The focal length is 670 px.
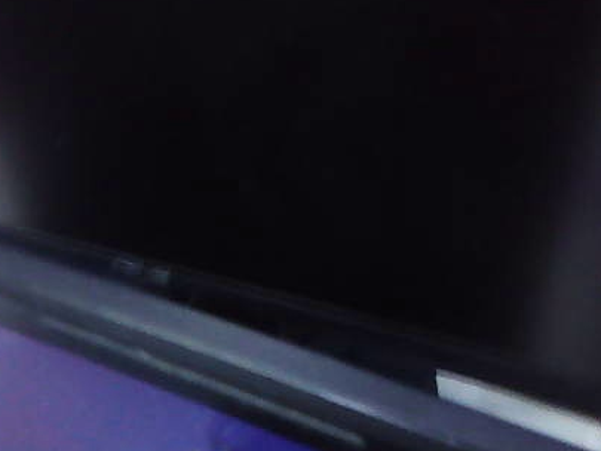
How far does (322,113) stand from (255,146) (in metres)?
0.030

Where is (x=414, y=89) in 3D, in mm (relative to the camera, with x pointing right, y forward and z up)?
(34, 203, 41)

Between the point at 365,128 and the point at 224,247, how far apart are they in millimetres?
84

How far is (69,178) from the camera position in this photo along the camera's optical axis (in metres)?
0.278

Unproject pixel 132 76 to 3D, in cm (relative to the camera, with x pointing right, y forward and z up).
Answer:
(-6.0, 23.6, 5.3)

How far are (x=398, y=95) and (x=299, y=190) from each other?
0.174ft

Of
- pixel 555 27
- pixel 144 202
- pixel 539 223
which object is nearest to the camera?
pixel 555 27

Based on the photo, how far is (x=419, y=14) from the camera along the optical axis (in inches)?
7.47

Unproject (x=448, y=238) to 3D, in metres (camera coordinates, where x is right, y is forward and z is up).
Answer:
(0.050, 0.229, -0.004)

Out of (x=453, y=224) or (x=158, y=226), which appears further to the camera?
(x=158, y=226)

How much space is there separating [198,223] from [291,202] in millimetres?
44

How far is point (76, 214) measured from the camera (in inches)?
11.39

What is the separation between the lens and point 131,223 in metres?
0.280

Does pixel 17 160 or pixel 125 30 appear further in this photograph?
pixel 17 160

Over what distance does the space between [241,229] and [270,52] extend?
2.97 inches

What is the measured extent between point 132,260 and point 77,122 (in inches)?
2.62

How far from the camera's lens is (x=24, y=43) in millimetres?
245

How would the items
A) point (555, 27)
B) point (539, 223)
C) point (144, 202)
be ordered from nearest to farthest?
1. point (555, 27)
2. point (539, 223)
3. point (144, 202)

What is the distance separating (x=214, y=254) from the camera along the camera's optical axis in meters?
0.274

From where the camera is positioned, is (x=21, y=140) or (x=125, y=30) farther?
(x=21, y=140)

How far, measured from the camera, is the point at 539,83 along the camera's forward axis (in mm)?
190

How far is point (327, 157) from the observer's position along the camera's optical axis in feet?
0.747

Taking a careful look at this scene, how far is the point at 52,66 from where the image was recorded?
0.246 meters
